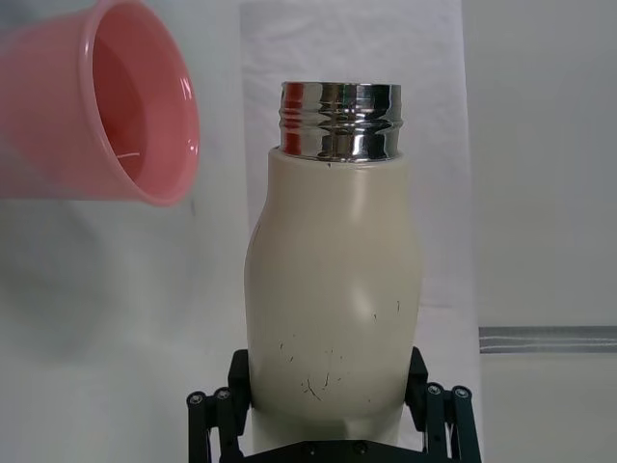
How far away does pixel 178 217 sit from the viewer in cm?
31.7

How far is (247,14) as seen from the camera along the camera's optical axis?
1.873 ft

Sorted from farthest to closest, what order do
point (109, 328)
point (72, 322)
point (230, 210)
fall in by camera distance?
point (230, 210), point (109, 328), point (72, 322)

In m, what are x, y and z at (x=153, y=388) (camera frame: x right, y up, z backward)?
(-0.112, -0.106, -0.266)

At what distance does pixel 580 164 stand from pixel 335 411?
80.4 centimetres

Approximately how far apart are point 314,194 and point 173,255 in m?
0.221

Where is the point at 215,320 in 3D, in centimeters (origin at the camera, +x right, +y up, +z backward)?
(-9.7, -8.3, -37.9)

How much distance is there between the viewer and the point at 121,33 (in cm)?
13.1

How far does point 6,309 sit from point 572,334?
0.865 meters

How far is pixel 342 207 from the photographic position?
0.372ft

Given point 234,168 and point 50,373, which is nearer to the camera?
point 50,373

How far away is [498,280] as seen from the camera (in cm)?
75.2

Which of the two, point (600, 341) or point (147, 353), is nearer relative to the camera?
point (147, 353)

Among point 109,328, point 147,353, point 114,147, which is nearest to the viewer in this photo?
point 114,147

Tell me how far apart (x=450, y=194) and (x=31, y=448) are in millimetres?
509

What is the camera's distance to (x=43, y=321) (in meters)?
0.178

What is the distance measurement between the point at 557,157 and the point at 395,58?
41.5cm

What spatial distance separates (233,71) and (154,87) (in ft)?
1.172

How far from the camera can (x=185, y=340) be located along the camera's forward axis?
315 millimetres

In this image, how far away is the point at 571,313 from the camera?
729mm

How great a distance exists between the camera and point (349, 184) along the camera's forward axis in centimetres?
11.2

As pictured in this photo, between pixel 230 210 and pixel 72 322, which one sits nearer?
pixel 72 322

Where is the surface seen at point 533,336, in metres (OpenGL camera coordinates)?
(0.433, -0.193, -0.737)
